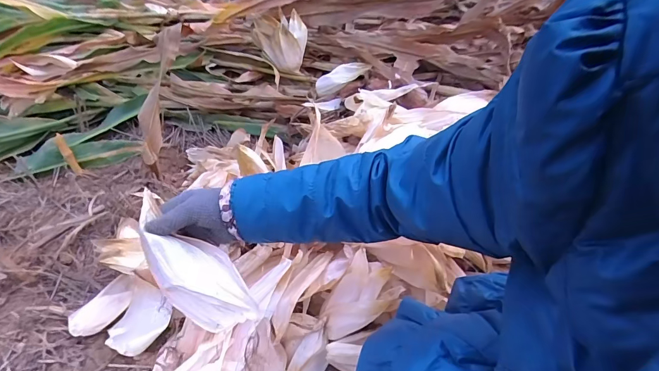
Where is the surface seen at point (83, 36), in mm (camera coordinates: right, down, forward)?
(-1009, -611, 1409)

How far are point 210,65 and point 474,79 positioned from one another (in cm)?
89.4

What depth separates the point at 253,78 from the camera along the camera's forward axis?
121.6 centimetres

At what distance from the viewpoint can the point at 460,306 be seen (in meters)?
0.438

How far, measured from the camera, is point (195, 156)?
1.107 m

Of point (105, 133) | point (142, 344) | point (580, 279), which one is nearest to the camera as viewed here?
point (580, 279)

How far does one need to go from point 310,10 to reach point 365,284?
1070 millimetres

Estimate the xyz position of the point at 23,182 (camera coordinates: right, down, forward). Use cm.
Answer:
(-92.9, -1.1, 104.2)

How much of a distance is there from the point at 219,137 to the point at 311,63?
415 mm

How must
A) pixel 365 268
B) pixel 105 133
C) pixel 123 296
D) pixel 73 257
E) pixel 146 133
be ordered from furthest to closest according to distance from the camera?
pixel 105 133
pixel 146 133
pixel 73 257
pixel 123 296
pixel 365 268

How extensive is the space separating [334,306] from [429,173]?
14.84 inches

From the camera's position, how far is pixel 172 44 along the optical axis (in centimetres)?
108.9

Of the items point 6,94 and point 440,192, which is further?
point 6,94

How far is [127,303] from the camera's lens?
2.404ft

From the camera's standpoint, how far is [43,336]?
2.274 ft

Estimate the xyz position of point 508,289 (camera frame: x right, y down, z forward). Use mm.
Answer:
(146, 85, 296)

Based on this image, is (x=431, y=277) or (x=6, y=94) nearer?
(x=431, y=277)

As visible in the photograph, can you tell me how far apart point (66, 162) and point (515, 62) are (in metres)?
1.446

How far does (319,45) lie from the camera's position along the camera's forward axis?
1196 mm

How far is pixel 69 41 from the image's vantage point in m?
1.381

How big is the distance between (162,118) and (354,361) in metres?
1.013

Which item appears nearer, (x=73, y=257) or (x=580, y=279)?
(x=580, y=279)

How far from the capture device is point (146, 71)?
1.232 m
